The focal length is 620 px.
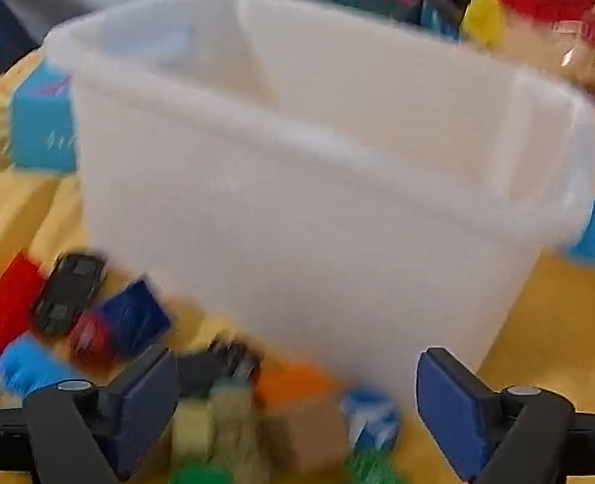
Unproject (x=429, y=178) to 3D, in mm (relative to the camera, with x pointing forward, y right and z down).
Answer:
(226, 49, -23)

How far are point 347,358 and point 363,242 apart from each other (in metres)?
0.074

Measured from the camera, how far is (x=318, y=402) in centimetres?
26.8

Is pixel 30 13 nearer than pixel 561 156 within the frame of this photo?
No

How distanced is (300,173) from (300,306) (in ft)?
0.251

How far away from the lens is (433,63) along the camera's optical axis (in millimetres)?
372

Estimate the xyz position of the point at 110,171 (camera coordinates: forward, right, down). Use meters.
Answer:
(0.322, -0.100, -0.037)

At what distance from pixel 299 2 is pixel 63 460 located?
0.376m

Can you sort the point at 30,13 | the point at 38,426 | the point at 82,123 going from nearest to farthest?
the point at 38,426
the point at 82,123
the point at 30,13

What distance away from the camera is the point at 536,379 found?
1.086 feet

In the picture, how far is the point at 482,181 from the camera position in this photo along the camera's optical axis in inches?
15.38

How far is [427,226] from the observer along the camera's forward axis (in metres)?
0.245

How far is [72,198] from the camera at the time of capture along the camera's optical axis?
16.17 inches

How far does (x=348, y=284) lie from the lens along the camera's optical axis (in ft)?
0.928

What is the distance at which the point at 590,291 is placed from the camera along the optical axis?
399 millimetres

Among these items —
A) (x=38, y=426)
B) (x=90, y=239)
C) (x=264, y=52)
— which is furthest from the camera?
(x=264, y=52)

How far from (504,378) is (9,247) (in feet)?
0.986

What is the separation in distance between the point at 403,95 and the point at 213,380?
0.711 feet

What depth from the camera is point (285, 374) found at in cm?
30.9

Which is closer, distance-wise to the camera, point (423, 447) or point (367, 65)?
point (423, 447)

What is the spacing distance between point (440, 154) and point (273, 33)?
5.53 inches

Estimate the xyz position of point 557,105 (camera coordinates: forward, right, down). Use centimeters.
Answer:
(34.0, 15.4, -8.0)

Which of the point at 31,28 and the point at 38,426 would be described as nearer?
the point at 38,426
